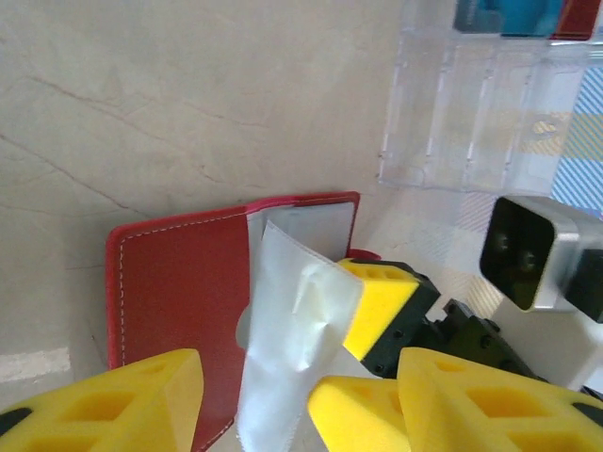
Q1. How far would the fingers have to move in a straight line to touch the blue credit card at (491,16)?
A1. 262 millimetres.

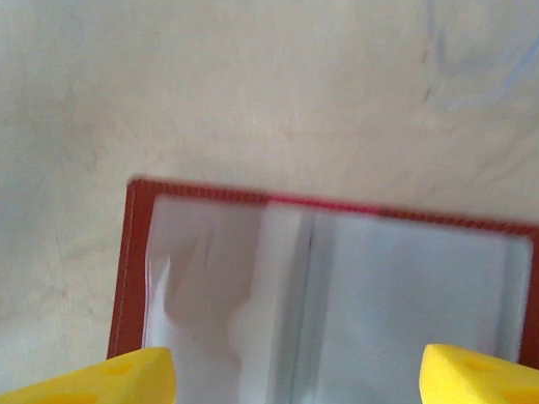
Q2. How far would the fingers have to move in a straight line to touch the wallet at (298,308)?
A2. 59 millimetres.

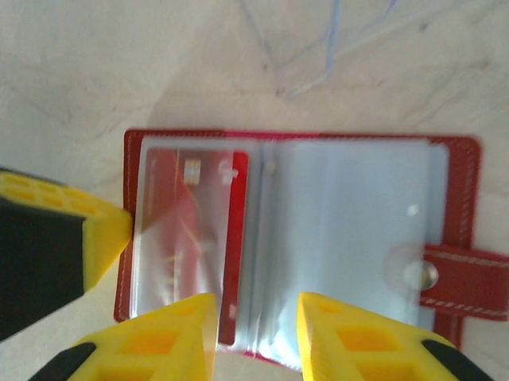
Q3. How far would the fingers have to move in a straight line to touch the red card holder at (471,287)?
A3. 81 millimetres.

